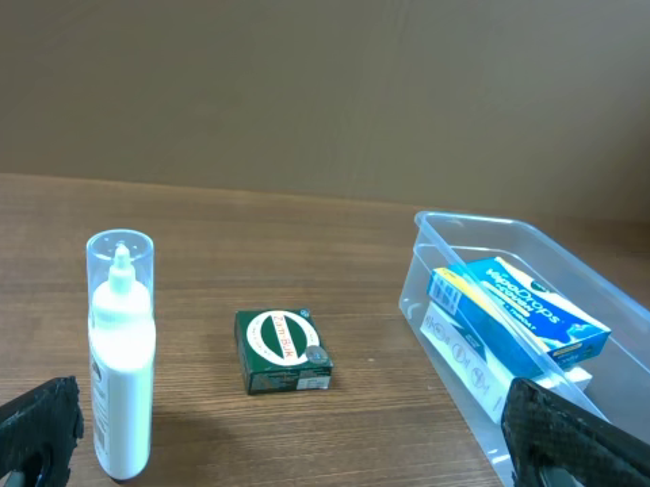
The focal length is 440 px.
gripper needs to line up with the container near <645, 365> — move left or right? right
Someone wants to drag the container near <645, 365> to the small green box near <283, 353>. Do they drag it right or left in the picture? left
Would a 300 mm advance along the gripper axis move the fingertips beyond the level of the small green box near <283, 353>? (yes/no) Yes
